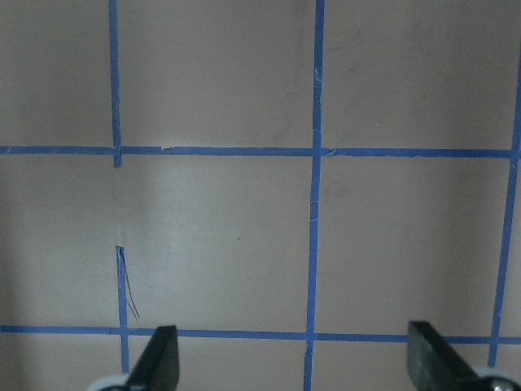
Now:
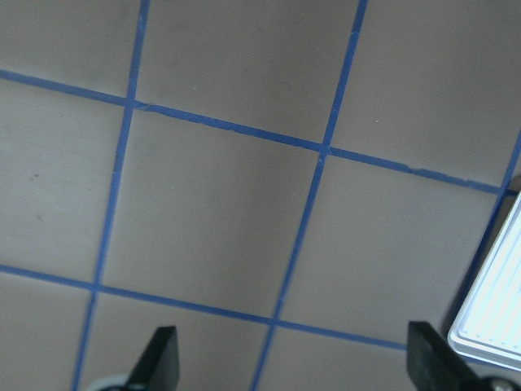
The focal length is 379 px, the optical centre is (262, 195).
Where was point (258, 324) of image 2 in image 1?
[477, 345]
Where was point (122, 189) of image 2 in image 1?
[321, 235]
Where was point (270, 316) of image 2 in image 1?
[489, 334]
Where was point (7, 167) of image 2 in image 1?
[212, 236]
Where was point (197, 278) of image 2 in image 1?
[406, 309]
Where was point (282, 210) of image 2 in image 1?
[483, 224]
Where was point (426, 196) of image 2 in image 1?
out of view
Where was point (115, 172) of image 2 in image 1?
[312, 220]
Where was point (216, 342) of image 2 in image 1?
hidden
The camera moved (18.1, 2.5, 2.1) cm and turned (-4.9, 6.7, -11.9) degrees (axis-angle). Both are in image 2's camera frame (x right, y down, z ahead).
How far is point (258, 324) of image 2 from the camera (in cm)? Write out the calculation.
Same point in image 1: (477, 345)
Lens distortion: small
Without the rotation = (477, 345) rotated by (4.9, -6.7, 11.9) degrees = (388, 335)
Disparity in x = 388 - 258 = 130 px
Pixels from centre = 388 - 262 = 126 px
Depth = (focal length · move right - pixels from centre · move ahead) / disparity = (379 · 18.1 - 126 · 2.1) / 130 = (6859.9 - 264.6) / 130 = 6595.3 / 130 = 50.7 cm
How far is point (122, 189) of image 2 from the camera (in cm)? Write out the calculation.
Same point in image 1: (321, 235)
Lens distortion: small
Without the rotation = (321, 235) rotated by (4.9, -6.7, 11.9) degrees = (270, 209)
Disparity in x = 270 - 122 = 148 px
Pixels from centre = 270 - 262 = 8 px
Depth = (focal length · move right - pixels from centre · move ahead) / disparity = (379 · 18.1 - 8 · 2.1) / 148 = (6859.9 - 16.8) / 148 = 6843.1 / 148 = 46.2 cm
